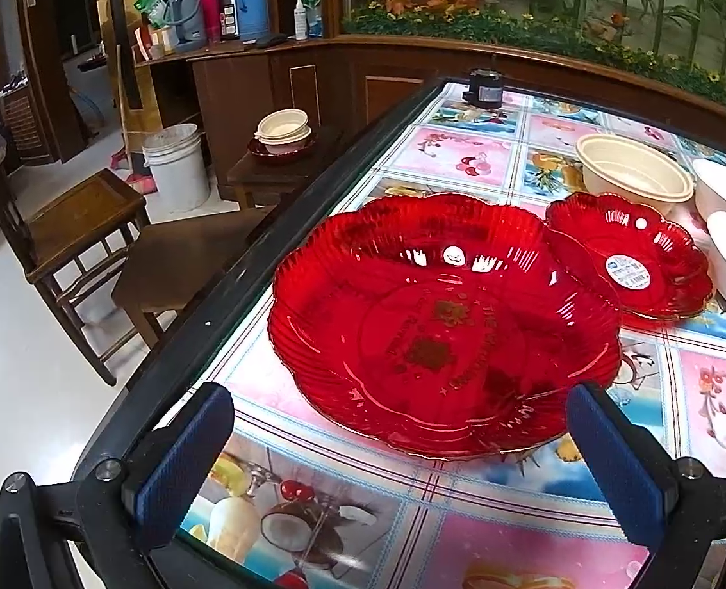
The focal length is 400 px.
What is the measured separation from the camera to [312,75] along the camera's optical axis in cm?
133.5

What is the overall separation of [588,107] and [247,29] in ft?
4.579

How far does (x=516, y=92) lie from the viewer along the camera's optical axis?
24.13 inches

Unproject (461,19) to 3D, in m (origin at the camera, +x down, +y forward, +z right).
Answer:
(-0.949, 1.093, 0.324)

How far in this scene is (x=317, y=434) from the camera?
201 millimetres

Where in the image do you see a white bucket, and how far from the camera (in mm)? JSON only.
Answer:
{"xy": [175, 163], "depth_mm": 1615}

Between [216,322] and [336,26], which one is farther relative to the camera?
[336,26]

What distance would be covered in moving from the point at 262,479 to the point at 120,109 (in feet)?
7.653

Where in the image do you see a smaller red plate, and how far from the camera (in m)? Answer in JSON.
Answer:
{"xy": [630, 259], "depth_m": 0.286}

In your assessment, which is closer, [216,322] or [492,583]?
[492,583]

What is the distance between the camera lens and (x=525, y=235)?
0.880 ft

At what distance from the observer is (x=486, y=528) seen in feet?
0.513

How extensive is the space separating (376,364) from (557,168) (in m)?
0.338

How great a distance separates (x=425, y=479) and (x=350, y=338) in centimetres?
10.3

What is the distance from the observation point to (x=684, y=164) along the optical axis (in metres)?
0.433

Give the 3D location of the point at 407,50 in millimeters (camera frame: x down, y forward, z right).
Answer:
(-857, 1197, 143)

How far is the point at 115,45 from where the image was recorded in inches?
58.65

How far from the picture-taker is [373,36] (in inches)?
47.80

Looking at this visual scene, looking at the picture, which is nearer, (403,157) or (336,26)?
(403,157)

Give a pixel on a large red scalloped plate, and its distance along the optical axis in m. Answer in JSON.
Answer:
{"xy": [445, 323], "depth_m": 0.254}
